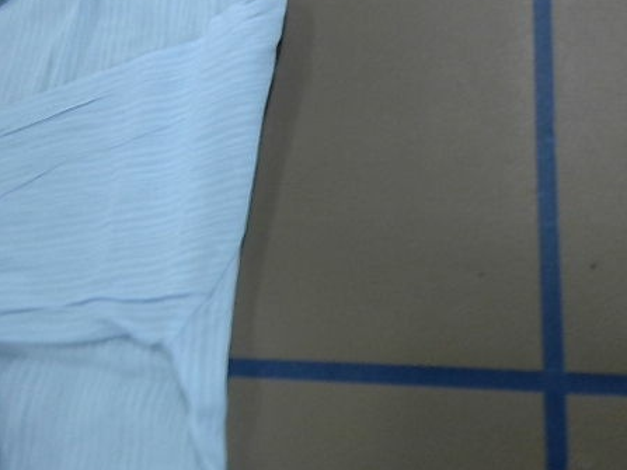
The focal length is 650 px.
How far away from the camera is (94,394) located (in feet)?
1.15

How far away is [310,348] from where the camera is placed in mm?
334

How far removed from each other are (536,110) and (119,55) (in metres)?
0.25

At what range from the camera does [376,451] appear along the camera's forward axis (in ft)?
1.03

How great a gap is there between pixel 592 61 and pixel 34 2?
0.35 metres

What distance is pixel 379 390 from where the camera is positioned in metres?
0.32

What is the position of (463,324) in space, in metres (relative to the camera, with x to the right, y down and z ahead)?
(0.074, 0.045, 0.319)

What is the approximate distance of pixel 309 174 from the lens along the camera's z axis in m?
0.36

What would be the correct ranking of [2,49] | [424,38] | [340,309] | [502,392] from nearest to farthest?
[502,392] → [340,309] → [424,38] → [2,49]

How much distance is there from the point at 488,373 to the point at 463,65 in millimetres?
168

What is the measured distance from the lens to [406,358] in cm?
32.1

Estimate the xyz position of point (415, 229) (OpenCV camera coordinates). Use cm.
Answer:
(5.4, -0.3, 33.7)

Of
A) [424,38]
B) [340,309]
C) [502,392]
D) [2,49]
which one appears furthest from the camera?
[2,49]

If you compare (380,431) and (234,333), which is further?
(234,333)

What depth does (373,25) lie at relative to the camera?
14.71 inches

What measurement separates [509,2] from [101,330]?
0.29 m

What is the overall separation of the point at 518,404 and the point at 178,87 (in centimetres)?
26.1

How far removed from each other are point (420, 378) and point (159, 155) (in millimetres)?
196

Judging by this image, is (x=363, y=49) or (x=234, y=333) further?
(x=363, y=49)

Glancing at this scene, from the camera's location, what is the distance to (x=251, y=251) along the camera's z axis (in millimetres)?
355

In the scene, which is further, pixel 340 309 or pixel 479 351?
pixel 340 309

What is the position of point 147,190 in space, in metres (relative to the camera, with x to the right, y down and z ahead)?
(-0.095, -0.026, 0.380)

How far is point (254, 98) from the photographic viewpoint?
0.37 meters
